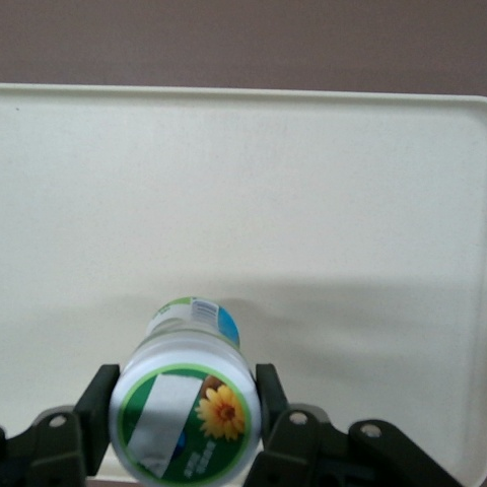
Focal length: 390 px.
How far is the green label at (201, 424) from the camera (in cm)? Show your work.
Physical size ≈ 4.4 cm
Edges: (119, 424), (250, 424)
Size in pixels = 250 - 119 = 131 px
Distance = focal length × physical size / size in pixels = 390 × 4.4 / 131 = 13.1 cm
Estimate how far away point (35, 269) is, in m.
0.274
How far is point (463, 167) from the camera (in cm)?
25.4
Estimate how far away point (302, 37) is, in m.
0.254
